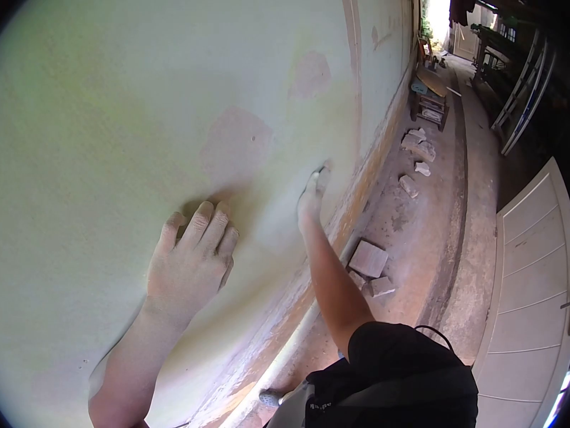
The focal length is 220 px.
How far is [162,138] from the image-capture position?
0.579 ft

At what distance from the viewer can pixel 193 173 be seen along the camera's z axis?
228 millimetres

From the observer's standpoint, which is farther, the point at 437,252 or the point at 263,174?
the point at 437,252

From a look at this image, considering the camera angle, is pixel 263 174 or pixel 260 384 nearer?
pixel 263 174

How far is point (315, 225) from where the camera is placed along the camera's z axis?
47.5 cm

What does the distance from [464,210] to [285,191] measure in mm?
2008

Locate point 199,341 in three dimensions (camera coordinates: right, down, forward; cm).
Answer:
(-16.9, 25.1, 35.5)

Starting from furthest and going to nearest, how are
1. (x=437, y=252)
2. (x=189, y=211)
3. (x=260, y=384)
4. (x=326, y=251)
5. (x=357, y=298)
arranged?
(x=437, y=252) → (x=260, y=384) → (x=326, y=251) → (x=357, y=298) → (x=189, y=211)

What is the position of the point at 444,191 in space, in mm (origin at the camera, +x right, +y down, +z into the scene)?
(1506, -220, 1659)

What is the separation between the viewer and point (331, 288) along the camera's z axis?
0.417 meters

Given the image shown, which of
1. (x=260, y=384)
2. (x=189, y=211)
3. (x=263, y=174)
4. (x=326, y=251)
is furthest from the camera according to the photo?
(x=260, y=384)

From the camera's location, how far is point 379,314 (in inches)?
49.61

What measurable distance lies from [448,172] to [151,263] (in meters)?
2.443

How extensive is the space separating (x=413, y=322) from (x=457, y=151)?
1955 mm

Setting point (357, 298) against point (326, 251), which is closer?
point (357, 298)

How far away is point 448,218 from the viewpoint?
1543 millimetres

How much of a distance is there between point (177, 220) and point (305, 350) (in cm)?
132.9

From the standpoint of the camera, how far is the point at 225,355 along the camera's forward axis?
1.644 feet

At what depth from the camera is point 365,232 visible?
1583 mm

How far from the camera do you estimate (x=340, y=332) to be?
368 mm

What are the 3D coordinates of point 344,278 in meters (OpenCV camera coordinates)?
(0.123, 0.131, 0.423)

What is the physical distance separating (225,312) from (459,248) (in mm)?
1839

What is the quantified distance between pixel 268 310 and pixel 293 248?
8.82 inches
